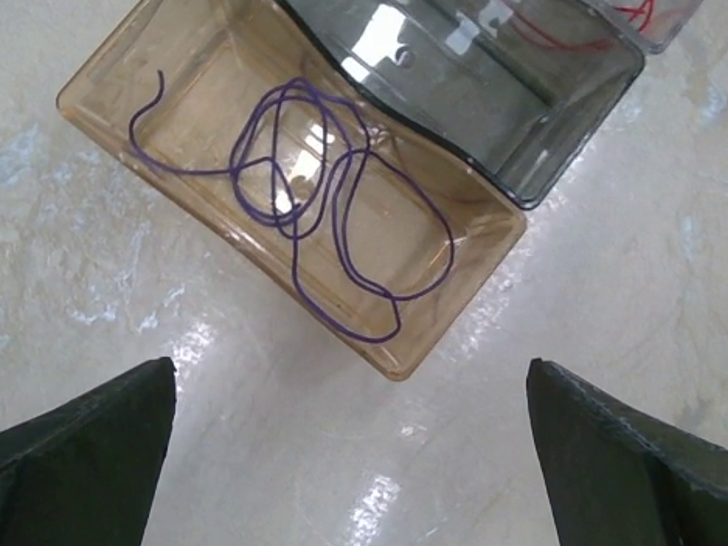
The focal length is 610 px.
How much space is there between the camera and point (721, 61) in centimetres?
30.4

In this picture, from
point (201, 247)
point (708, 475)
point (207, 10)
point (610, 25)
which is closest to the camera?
point (708, 475)

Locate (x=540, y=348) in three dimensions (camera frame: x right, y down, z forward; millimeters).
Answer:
(87, 37, 295)

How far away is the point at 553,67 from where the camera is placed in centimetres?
28.7

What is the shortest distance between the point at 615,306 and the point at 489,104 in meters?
0.12

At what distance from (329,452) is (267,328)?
66 millimetres

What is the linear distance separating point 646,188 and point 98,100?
0.832 feet

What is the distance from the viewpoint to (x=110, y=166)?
27.8cm

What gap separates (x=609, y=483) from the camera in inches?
3.81

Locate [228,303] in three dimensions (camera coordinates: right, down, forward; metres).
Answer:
(-0.062, 0.014, 0.282)

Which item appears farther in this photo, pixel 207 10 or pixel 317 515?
pixel 317 515

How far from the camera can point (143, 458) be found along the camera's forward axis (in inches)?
5.07

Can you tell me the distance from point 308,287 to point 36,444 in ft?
0.64

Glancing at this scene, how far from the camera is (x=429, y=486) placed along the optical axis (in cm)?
29.0

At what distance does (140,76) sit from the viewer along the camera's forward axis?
0.25 metres

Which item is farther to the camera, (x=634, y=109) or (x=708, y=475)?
(x=634, y=109)

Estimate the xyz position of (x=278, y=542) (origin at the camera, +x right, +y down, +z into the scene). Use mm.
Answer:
(-40, 126, 283)

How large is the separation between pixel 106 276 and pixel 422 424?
0.532 ft

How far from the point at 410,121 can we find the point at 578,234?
0.11m

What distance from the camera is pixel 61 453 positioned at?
95 millimetres

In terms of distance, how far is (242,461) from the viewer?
28.2 cm

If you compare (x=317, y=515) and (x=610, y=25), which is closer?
(x=610, y=25)

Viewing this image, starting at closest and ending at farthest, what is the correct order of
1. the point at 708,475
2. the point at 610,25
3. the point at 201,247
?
the point at 708,475 < the point at 610,25 < the point at 201,247
